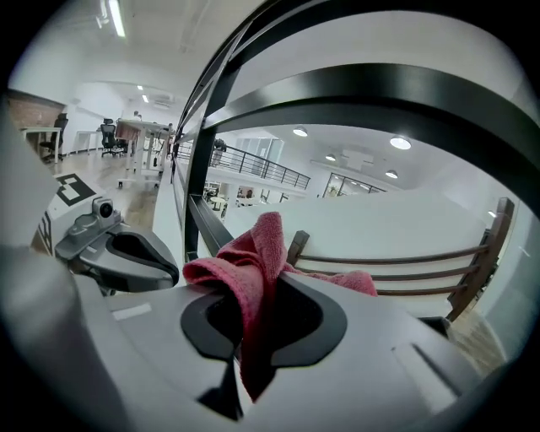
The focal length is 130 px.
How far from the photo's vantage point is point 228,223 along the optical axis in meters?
3.116

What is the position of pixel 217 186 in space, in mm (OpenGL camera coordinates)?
(-3501, 1619, -8015)

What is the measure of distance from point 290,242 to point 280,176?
16.049 feet

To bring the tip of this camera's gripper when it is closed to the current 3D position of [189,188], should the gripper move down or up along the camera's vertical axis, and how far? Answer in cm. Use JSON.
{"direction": "up", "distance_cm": 10.6}

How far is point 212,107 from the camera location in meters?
0.214

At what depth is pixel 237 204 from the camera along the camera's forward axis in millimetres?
5162

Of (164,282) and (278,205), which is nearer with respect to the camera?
(164,282)

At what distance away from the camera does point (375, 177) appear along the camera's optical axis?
4.765 metres

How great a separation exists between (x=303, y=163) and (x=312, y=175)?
3.555 ft

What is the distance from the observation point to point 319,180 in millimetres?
6917

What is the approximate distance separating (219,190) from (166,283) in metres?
8.706

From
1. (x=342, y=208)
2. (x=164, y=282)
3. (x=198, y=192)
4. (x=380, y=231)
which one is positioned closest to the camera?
(x=164, y=282)

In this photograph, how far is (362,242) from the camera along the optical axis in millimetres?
1094

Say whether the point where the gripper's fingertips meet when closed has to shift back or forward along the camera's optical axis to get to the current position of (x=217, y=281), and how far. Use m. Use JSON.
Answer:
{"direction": "back", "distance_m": 0.030}

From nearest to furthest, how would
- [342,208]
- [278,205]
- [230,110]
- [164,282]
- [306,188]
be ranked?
[164,282] < [230,110] < [342,208] < [278,205] < [306,188]

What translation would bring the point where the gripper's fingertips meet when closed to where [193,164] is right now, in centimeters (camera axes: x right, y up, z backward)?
(-16.4, 15.9, -14.4)

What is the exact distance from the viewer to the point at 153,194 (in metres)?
1.032

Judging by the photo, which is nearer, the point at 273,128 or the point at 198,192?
the point at 198,192

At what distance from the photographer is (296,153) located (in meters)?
5.938

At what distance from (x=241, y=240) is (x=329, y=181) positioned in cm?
753.6

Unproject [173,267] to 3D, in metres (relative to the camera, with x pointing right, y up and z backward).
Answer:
(-0.098, -0.058, -0.104)

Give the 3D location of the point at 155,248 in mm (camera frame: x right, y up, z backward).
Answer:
(-131, -43, -113)

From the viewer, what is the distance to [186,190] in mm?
278

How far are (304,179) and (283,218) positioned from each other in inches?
235.29

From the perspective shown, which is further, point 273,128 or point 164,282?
point 273,128

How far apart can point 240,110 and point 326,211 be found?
145.6 centimetres

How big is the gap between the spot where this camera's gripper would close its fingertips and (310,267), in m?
1.614
